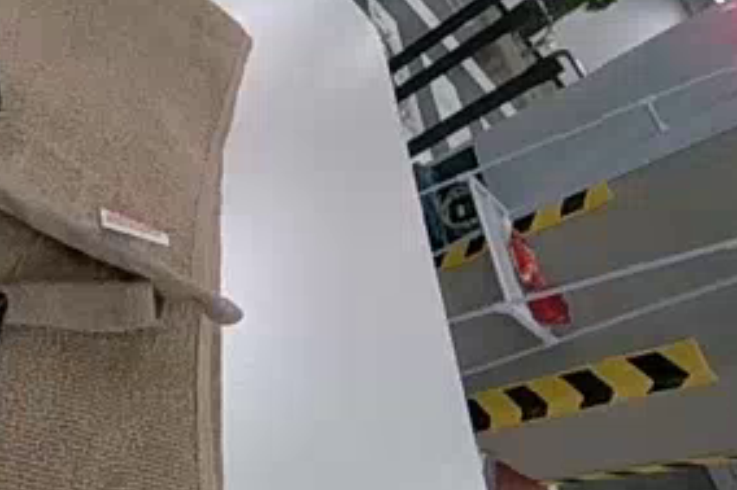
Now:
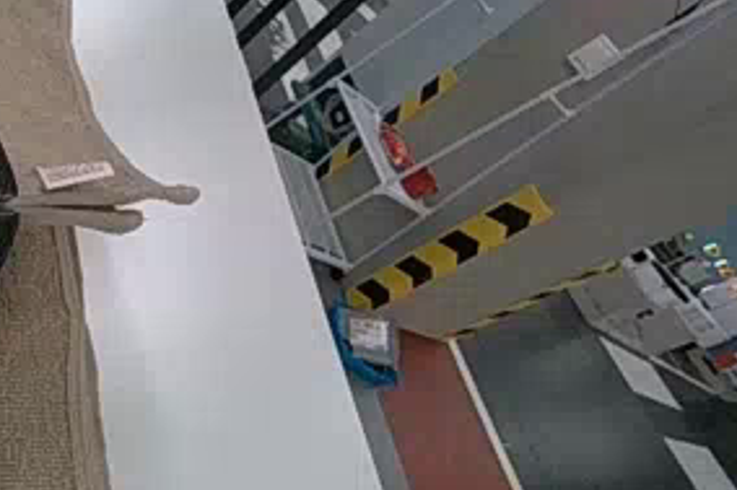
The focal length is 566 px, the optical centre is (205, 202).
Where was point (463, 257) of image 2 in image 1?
[589, 402]
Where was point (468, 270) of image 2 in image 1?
[594, 417]
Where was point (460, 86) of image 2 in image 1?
[613, 205]
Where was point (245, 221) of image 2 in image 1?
[417, 425]
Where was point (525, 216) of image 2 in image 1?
[679, 374]
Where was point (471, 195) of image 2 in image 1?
[611, 334]
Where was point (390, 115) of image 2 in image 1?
[521, 221]
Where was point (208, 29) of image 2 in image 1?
[383, 146]
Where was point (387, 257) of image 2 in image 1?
[495, 380]
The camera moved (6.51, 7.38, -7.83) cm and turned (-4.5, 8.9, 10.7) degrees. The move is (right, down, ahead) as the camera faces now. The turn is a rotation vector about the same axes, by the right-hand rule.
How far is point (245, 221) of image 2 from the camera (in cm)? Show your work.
Match in image 1: (417, 425)
Lens distortion: small
With the camera's turn undone = (417, 425) rotated by (4.5, -8.9, -10.7) degrees = (349, 334)
Disparity in y = 334 - 221 = 113 px
Pixels from centre = 334 - 202 = 132 px
Depth = (focal length × move down - pixels from centre × move ahead) / disparity = (566 × 7.38 - 132 × (-7.83)) / 113 = (4177.08 - (-1033.56)) / 113 = 5210.64 / 113 = 46.1 cm
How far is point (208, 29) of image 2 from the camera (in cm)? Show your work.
Match in image 1: (383, 146)
Lens distortion: small
With the camera's turn undone = (383, 146) rotated by (4.5, -8.9, -10.7) degrees = (275, 80)
Disparity in x = 275 - 208 = 67 px
Pixels from centre = 275 - 205 = 70 px
Depth = (focal length × move right - pixels from centre × move ahead) / disparity = (566 × 6.51 - 70 × (-7.83)) / 67 = (3684.66 - (-548.1)) / 67 = 4232.76 / 67 = 63.2 cm
